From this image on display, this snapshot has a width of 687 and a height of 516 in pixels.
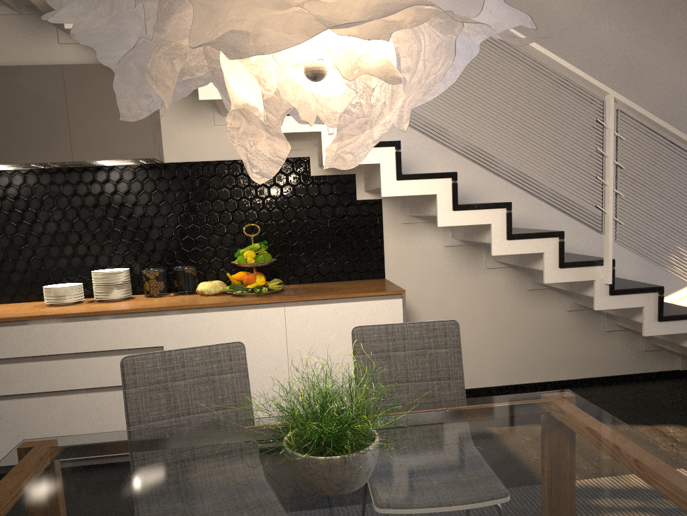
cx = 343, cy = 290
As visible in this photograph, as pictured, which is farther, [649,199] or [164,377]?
[649,199]

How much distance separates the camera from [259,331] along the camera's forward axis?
3361 mm

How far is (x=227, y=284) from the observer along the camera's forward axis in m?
3.89

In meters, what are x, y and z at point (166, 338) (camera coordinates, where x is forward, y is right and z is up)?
(3.30, -0.99, -0.27)

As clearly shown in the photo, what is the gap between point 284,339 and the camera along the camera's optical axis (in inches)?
133

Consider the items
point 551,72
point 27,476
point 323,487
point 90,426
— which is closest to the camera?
point 323,487

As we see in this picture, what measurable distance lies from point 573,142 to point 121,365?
2455 millimetres

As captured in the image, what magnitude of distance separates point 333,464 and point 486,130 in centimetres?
221

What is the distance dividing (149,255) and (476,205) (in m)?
2.07

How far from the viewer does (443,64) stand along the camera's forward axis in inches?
48.8

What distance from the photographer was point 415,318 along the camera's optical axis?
410cm

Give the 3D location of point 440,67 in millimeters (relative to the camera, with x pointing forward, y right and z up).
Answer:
(1248, 204, 468)

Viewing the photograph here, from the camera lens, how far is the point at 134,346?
3285mm

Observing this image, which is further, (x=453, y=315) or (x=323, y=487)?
(x=453, y=315)

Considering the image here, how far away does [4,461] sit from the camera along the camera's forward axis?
5.55ft

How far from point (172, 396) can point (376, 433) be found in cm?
91

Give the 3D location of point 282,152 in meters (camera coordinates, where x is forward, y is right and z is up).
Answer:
(1.48, -0.15, 0.34)

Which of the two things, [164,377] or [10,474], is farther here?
[164,377]

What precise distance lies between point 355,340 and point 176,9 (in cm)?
142

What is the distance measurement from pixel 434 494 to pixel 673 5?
13.5 ft

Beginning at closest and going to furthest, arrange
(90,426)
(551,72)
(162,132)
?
(551,72)
(90,426)
(162,132)

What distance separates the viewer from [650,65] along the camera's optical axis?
4072 millimetres

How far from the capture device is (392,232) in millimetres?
4002
